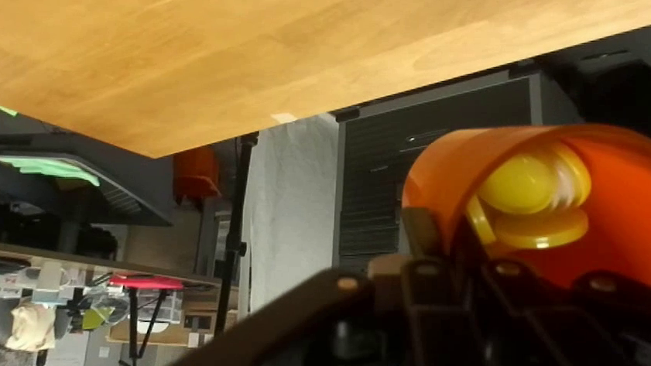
The z-distance from the camera to the spot at pixel (29, 125) is 1.69 m.
Checking the spot at pixel (406, 153) against the spot at pixel (125, 29), the one with less depth is the spot at pixel (125, 29).
In this image, the spot at pixel (132, 233) is behind the spot at pixel (549, 231) by roughly 2.75 m.
Straight-line distance, the spot at pixel (132, 233) to the spot at pixel (29, 125): 1.32 m.
The z-distance from the camera to the spot at pixel (300, 169) is 1.89 m.
The spot at pixel (513, 176) sits 0.19 m from the camera.
